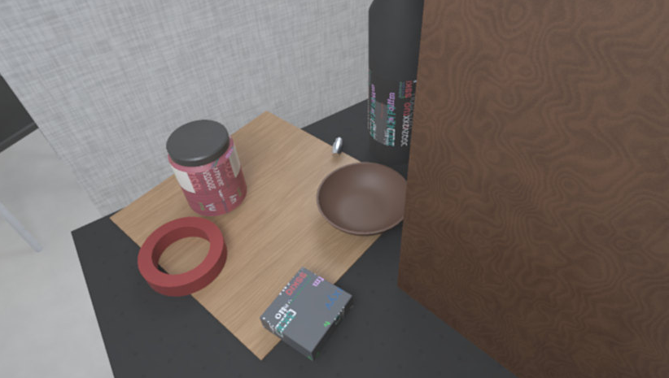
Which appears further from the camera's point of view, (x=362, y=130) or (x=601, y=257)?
(x=362, y=130)

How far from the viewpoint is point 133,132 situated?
99.6cm

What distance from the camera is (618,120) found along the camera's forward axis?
24.3 centimetres

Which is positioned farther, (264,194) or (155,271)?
(264,194)

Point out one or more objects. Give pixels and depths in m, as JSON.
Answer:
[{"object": "box", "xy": [307, 312], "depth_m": 0.509}, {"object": "plug", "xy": [337, 148], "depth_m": 0.709}, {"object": "jar", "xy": [207, 167], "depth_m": 0.577}]

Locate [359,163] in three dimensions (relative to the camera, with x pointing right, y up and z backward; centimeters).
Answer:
(3.7, 3.8, -65.7)

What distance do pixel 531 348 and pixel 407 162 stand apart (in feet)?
1.140

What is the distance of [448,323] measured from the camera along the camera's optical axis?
51.8cm

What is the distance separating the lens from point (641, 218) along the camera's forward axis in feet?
0.876

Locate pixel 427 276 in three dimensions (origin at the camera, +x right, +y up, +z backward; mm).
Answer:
(103, -97, -490)

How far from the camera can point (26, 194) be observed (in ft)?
6.377

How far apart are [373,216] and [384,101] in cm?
16.3

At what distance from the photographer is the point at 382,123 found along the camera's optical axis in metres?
0.652

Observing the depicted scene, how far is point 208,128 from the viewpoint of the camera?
604mm

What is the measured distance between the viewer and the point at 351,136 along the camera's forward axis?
755 mm

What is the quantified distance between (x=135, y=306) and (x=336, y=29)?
833mm

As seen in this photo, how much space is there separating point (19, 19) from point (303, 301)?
0.690 m

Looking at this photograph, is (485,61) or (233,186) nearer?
(485,61)
